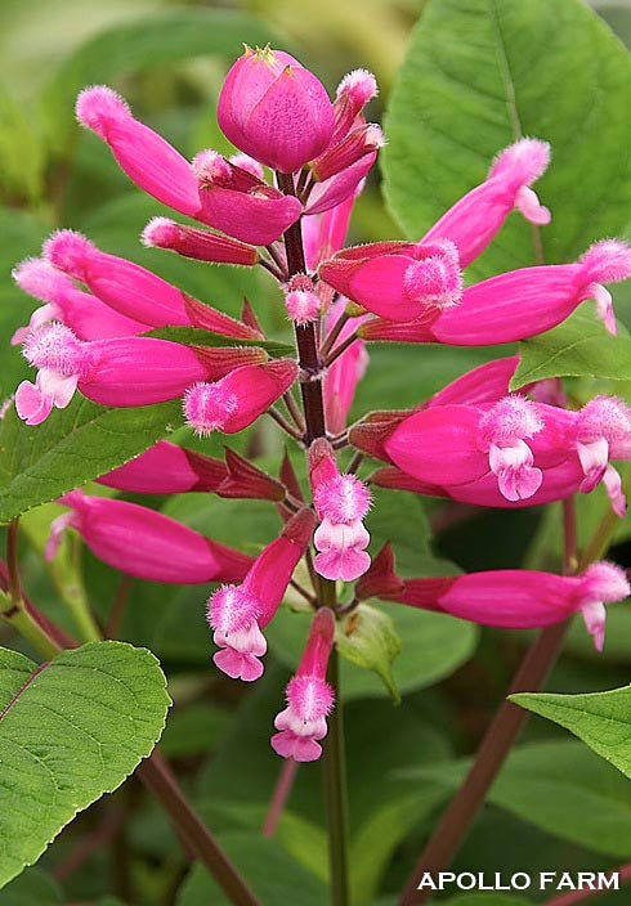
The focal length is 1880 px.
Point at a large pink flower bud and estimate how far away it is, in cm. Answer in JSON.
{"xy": [276, 110], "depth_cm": 23.1}
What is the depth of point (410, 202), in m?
0.29
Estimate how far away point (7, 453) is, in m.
0.26
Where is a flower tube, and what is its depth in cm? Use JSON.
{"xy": [116, 369], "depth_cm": 24.5}
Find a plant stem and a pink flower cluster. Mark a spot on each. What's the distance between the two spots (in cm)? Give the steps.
Plant stem: at (323, 584), depth ~ 26.8 cm
Pink flower cluster: at (338, 324), depth ~ 26.7 cm
Difference in the image plane ~ 3.7 cm
Depth difference = 26.8 - 26.7 = 0.1 cm
Total distance = sqrt(difference in the image plane**2 + depth difference**2) = sqrt(3.7**2 + 0.1**2) = 3.7 cm
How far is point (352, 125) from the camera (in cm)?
25.3
